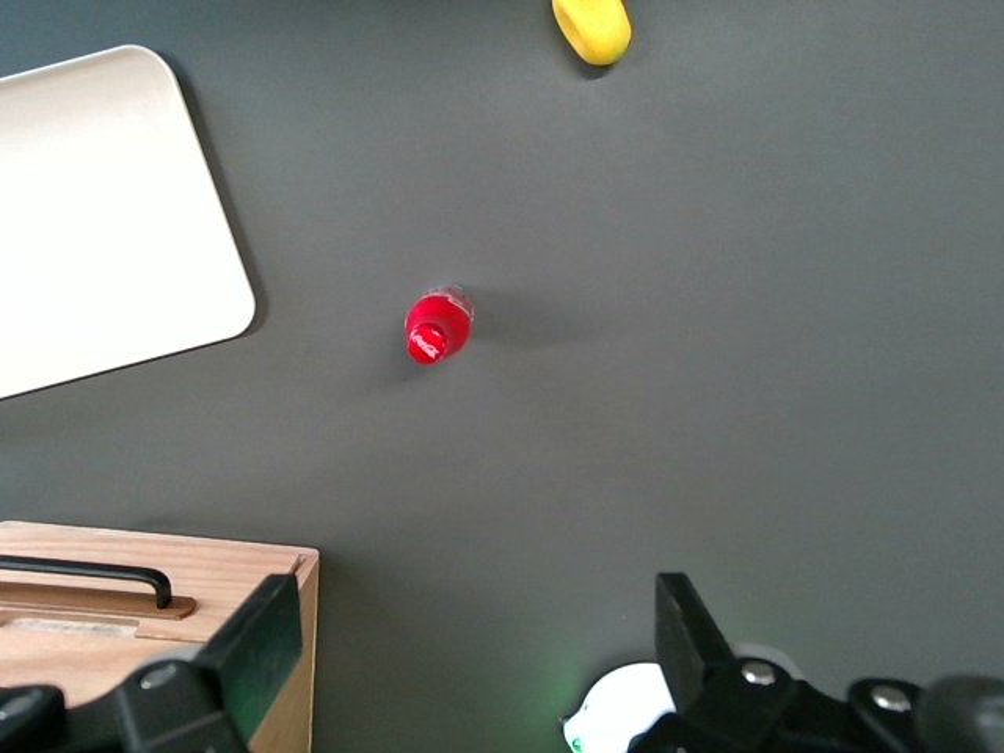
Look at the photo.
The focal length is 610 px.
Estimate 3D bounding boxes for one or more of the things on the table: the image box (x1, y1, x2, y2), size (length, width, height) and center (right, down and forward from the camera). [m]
1. red bottle: [405, 287, 474, 366], [0.048, 0.043, 0.150], [-0.050, -0.050, 0.515] m

